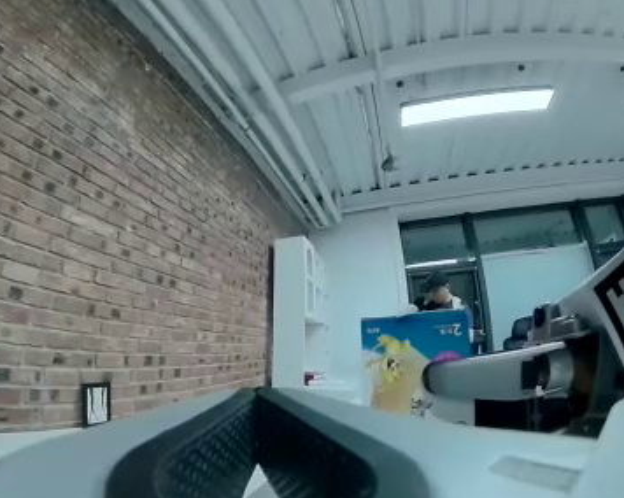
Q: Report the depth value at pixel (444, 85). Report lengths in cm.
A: 197.5cm
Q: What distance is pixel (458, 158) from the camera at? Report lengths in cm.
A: 288.1cm
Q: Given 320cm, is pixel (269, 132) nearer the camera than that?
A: yep
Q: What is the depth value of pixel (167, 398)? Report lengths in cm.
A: 93.8cm
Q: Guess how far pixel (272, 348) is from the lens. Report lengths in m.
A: 2.075m
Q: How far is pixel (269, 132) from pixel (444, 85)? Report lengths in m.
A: 1.503m
